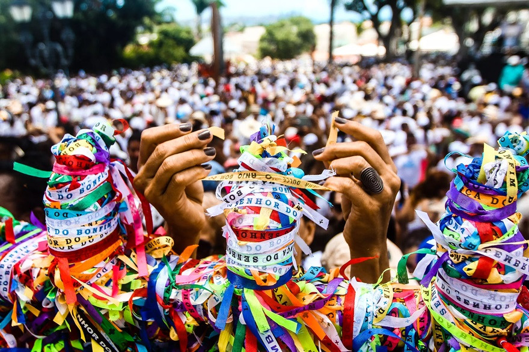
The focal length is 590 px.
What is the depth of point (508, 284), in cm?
59.5
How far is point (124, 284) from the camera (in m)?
0.728
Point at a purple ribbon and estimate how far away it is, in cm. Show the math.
Position in the image: (315, 303)
Opposite edges: (283, 317), (342, 279)
Size in pixels = √((342 - 283)² + (317 - 279)²) = 70 px
Physical size ≈ 7.7 cm
Distance from the camera = focal length × physical size / size in pixels = 590 × 7.7 / 70 = 64.9 cm
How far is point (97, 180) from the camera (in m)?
0.700
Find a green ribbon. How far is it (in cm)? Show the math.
Position in the image: (30, 170)
Opposite edges: (12, 166), (50, 175)
Size in pixels = √((50 - 12)² + (175 - 166)²) = 39 px
Physical size ≈ 4.8 cm
Distance from the camera = focal length × physical size / size in pixels = 590 × 4.8 / 39 = 72.6 cm
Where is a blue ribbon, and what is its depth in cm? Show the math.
Position in the image: (225, 307)
Opposite edges: (219, 328), (229, 271)
Size in pixels = √((229 - 219)² + (328 - 271)²) = 58 px
Physical size ≈ 6.3 cm
Distance from the camera = focal length × physical size / size in pixels = 590 × 6.3 / 58 = 64.1 cm
